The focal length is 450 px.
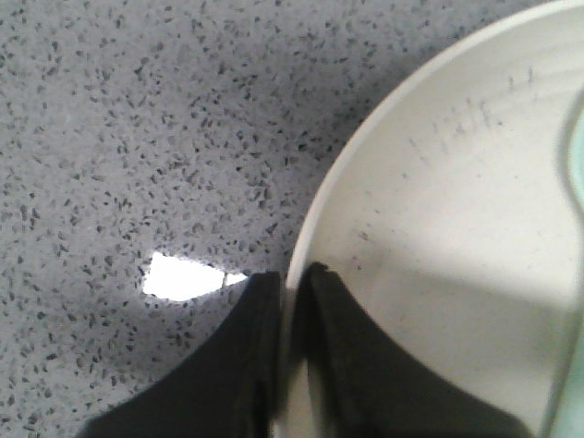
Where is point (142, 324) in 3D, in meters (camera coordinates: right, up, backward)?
(-0.046, -0.033, -0.143)

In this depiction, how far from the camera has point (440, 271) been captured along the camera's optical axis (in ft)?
0.456

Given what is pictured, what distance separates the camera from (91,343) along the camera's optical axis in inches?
5.65

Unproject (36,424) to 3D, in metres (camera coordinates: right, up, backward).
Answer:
(-0.079, -0.064, -0.145)

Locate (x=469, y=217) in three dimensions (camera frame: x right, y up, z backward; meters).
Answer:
(0.054, 0.000, -0.138)

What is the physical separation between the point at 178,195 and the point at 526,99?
0.108 m

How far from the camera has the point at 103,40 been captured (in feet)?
0.468

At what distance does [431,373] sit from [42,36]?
0.149m

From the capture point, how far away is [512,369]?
5.46 inches

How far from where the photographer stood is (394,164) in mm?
133

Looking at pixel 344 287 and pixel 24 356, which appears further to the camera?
pixel 24 356

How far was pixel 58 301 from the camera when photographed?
0.144 meters

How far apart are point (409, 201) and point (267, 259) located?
47 millimetres

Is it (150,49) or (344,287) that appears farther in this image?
(150,49)

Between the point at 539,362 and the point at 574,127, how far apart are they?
0.071 meters

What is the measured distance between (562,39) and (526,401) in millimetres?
105

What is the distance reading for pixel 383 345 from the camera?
84 mm

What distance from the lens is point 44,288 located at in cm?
14.4

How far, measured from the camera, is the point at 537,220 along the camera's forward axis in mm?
138

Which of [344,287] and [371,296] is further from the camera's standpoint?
[371,296]

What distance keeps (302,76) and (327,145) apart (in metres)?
0.023
